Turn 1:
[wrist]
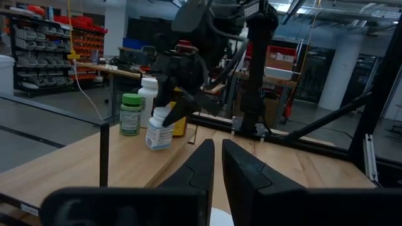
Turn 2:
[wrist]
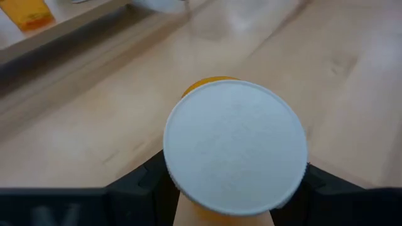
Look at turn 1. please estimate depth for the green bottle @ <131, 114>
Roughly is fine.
Relative to the camera, the green bottle @ <131, 114> sits at a depth of 19in.

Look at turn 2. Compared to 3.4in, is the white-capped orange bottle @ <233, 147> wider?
No.

